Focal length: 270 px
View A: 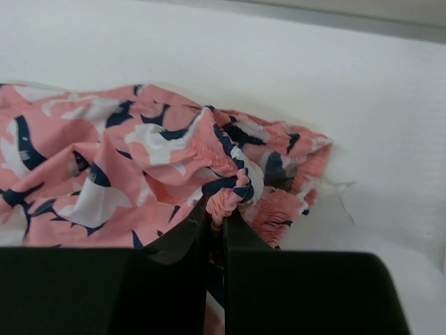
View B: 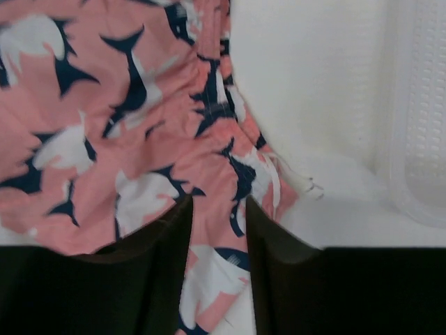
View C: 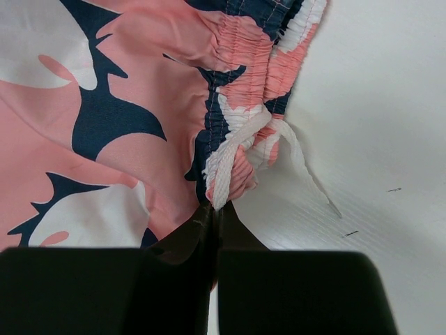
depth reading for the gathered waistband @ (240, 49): 14.2 centimetres
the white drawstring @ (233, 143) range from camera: 13.5 centimetres
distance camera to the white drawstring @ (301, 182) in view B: 30.8 centimetres
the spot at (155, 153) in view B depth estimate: 29.0 centimetres
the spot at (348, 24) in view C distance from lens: 14.7 centimetres
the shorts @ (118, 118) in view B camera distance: 29.7 centimetres
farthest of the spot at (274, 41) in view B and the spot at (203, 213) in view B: The spot at (274, 41) in view B
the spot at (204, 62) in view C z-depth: 14.7 centimetres
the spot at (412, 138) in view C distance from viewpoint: 15.4 centimetres
